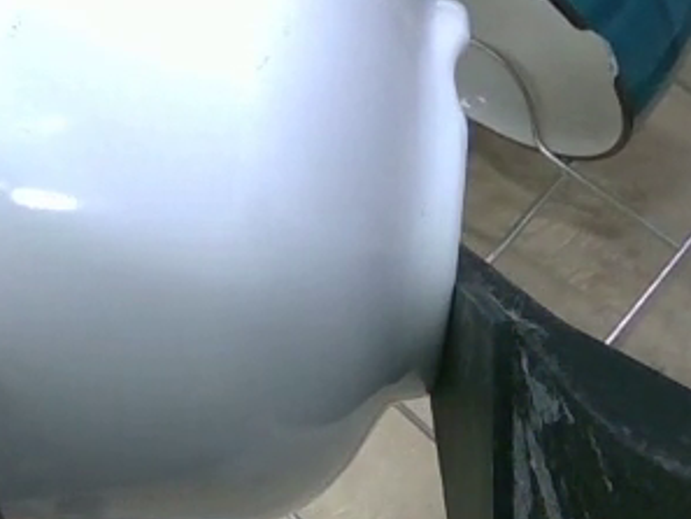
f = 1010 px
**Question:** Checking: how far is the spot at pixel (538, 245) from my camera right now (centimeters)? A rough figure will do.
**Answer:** 32 cm

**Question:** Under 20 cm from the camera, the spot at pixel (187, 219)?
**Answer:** Yes

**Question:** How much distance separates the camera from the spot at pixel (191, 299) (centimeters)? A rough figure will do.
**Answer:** 10 cm

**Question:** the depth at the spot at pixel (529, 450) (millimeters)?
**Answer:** 101 mm

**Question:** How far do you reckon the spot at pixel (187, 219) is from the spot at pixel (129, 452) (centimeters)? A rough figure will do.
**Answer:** 3 cm

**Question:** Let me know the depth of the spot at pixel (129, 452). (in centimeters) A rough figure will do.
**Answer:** 11 cm

